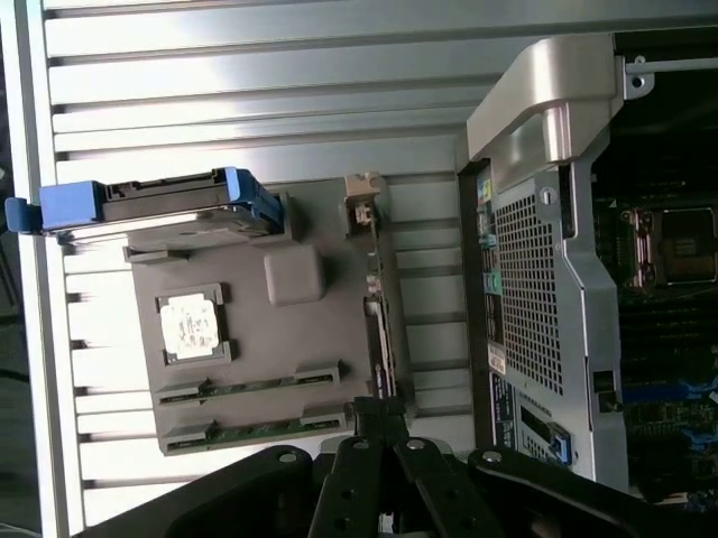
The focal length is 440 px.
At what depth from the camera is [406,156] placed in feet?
1.21

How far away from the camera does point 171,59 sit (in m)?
0.37

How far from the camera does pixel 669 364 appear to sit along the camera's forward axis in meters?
0.36

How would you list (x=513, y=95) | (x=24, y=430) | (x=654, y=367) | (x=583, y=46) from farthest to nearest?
(x=24, y=430) > (x=654, y=367) > (x=513, y=95) > (x=583, y=46)

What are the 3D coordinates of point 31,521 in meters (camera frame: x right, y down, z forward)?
(-0.892, 0.678, 1.199)

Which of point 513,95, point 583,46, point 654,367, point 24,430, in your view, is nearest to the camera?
point 583,46

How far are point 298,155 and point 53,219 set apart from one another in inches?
7.89

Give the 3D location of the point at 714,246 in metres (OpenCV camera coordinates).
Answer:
(0.288, -0.023, 0.353)

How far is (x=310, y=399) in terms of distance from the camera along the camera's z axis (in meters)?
0.36

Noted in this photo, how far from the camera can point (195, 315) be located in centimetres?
34.9

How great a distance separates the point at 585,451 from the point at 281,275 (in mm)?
173

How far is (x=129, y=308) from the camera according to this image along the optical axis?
0.37m

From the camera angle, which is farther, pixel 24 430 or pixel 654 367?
pixel 24 430

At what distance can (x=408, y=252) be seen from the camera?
37.1 cm

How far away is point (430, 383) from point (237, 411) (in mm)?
162

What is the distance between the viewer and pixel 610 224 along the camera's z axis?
353 mm

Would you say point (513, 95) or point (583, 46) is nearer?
point (583, 46)

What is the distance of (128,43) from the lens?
0.37m

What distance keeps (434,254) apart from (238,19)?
0.849ft

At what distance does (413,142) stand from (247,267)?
0.566ft

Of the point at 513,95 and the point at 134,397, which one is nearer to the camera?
the point at 513,95

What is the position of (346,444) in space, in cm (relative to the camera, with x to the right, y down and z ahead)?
(-0.3, 4.1, 10.6)

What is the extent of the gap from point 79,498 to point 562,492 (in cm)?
42.3
